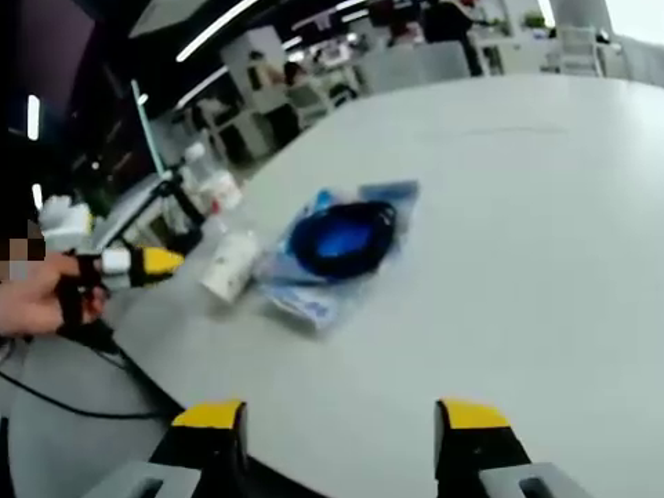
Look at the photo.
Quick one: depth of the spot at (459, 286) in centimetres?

About 23.7 centimetres.

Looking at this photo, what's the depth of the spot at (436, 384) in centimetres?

About 17.9 centimetres.

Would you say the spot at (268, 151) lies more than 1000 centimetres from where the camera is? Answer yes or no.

No.

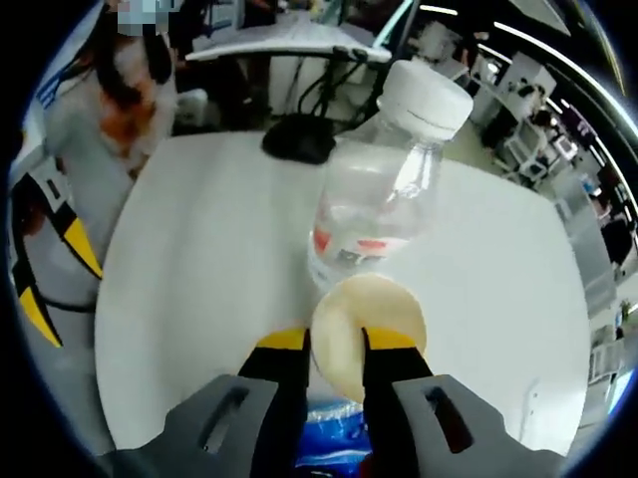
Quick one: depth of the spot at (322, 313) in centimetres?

About 10.4 centimetres.

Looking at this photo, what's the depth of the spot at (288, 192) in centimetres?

About 23.4 centimetres.

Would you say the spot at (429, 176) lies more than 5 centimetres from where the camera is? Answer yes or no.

Yes.

